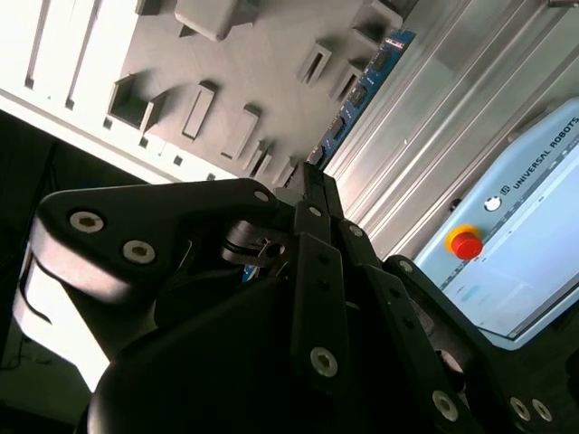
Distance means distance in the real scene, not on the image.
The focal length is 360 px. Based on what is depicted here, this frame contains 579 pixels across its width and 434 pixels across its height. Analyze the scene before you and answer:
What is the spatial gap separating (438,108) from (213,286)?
0.34 metres

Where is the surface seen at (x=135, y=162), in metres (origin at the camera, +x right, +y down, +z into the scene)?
(-0.168, -0.057, 0.392)

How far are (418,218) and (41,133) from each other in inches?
48.93

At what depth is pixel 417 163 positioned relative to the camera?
1.277 feet

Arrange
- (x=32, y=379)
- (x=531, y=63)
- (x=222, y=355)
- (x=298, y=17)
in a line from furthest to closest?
(x=32, y=379) → (x=531, y=63) → (x=298, y=17) → (x=222, y=355)

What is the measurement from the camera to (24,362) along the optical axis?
1.60 meters

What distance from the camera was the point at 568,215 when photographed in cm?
38.8

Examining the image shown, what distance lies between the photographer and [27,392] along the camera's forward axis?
170.9 centimetres

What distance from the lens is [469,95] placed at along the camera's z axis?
0.35m

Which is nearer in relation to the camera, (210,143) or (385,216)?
(210,143)

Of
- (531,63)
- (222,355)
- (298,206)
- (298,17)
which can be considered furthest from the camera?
(531,63)

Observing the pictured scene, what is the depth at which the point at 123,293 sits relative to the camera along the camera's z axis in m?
0.07

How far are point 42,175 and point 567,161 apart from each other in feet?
4.70

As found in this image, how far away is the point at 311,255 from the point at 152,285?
4.2 cm

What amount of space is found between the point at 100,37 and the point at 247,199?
31.6cm

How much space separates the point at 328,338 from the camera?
0.241 feet

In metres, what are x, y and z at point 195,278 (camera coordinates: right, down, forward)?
(-0.026, 0.018, 0.101)

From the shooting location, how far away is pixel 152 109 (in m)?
0.32

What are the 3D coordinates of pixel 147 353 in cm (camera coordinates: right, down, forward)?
(-2.4, 2.4, 6.0)

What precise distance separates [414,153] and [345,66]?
12.0 centimetres

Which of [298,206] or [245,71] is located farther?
[245,71]

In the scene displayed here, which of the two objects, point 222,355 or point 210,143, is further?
point 210,143

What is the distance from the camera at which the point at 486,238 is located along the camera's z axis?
15.38 inches
